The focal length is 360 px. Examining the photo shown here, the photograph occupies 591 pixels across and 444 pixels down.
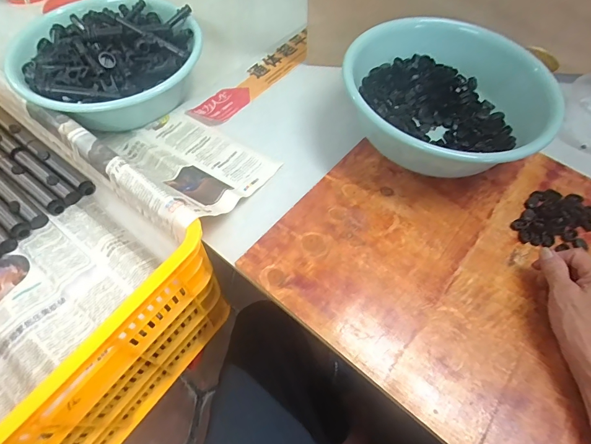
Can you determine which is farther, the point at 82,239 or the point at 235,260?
the point at 82,239

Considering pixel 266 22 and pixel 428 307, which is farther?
pixel 266 22

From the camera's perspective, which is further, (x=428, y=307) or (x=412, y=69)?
(x=412, y=69)

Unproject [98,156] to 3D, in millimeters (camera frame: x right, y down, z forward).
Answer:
(-262, -87, 477)

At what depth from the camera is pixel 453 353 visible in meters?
0.408

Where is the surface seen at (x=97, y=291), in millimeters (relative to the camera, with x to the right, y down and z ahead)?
(-282, 99, 513)

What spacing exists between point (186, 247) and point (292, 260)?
131 millimetres

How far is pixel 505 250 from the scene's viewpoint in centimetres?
47.7

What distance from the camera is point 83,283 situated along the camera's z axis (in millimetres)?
519

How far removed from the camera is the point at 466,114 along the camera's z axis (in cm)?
59.8

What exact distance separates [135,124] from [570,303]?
0.635m

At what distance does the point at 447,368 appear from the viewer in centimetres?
40.1

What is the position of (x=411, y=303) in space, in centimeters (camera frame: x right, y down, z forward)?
(14.0, 9.9, 43.7)

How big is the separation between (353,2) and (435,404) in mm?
614

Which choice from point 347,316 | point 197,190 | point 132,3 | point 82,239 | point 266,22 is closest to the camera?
point 347,316

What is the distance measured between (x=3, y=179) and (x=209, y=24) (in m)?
0.536

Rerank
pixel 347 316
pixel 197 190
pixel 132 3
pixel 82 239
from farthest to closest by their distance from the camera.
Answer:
1. pixel 132 3
2. pixel 82 239
3. pixel 197 190
4. pixel 347 316

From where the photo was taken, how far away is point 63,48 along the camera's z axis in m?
0.603

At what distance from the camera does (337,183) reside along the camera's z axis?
1.717 ft

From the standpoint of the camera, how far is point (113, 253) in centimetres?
54.1

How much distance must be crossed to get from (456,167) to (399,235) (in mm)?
123

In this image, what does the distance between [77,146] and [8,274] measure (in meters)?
0.219

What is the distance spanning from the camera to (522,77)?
1.726ft
